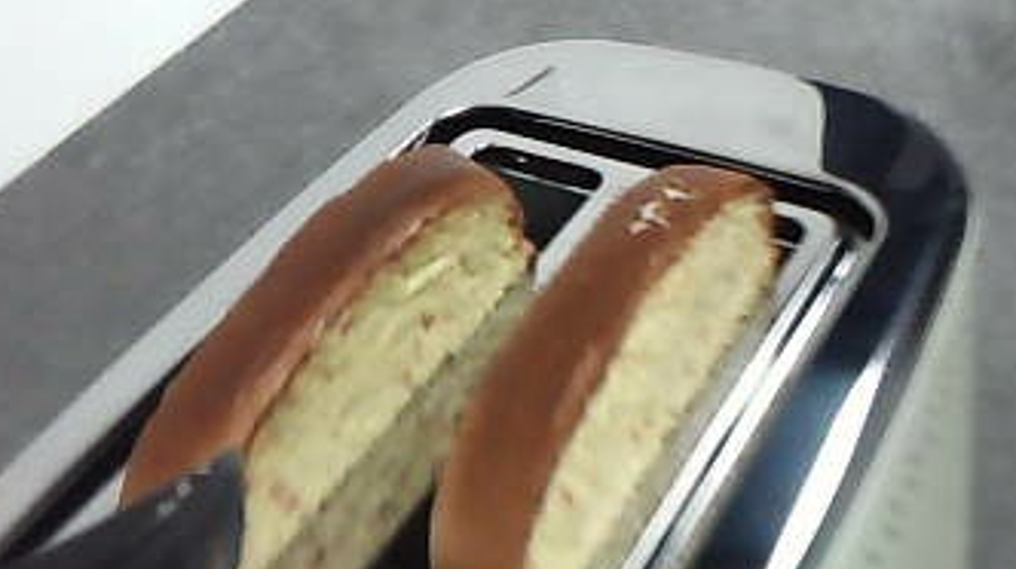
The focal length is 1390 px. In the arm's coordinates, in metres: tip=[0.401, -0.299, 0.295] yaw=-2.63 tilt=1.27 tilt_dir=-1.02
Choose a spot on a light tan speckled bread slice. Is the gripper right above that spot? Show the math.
Light tan speckled bread slice: pixel (638, 405)
Where the gripper would land: below the image
Gap right in the image ≈ -0.025 m
Gap up in the image ≈ 0.088 m
Image right, in the arm's axes = (cos(yaw), sin(yaw)) = (cos(-2.63), sin(-2.63)) = (-0.872, -0.490)
Image up, in the arm's axes = (-sin(yaw), cos(yaw)) = (0.490, -0.872)
Move = gap right × image right + gap up × image up = -0.025 × (-0.872, -0.490) + 0.088 × (0.490, -0.872) = (0.065, -0.064) m
Goal = tip + move = (0.401, -0.299) + (0.065, -0.064) = (0.466, -0.363) m
Distance to move = √(0.065² + (-0.064)²) = 0.091 m
Lined up (within 0.02 m)? 0.091 ≥ 0.02, so no
